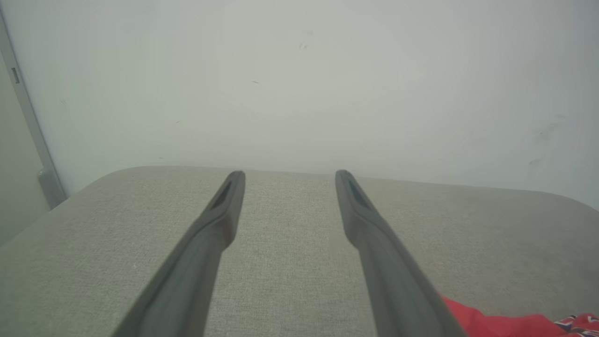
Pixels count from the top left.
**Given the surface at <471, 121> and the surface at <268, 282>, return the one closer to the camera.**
The surface at <268, 282>

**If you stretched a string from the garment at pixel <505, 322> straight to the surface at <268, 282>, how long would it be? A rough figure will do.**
9 in

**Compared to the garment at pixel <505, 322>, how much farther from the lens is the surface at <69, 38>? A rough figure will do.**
13 in

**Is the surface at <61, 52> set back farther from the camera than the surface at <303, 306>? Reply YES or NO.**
YES

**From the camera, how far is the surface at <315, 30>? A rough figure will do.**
20 in

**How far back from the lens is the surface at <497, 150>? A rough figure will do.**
26 in

